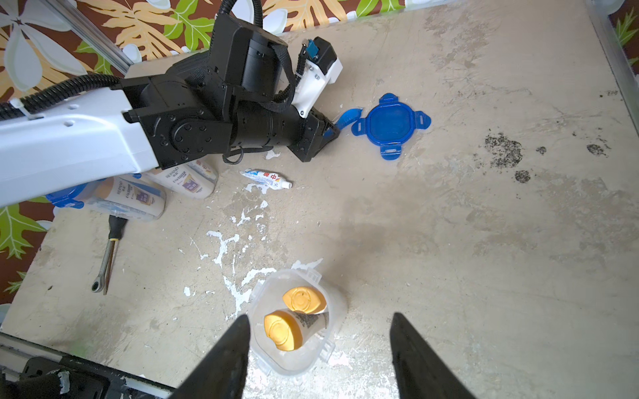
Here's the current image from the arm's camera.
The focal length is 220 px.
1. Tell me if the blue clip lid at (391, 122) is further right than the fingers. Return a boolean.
true
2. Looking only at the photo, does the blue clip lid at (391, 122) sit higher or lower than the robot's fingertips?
higher
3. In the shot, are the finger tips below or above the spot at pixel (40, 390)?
above
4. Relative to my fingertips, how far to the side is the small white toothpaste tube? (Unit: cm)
8.3 cm to the left
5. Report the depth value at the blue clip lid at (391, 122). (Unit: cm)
39.4 cm
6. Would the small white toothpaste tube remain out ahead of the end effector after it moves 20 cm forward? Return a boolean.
true
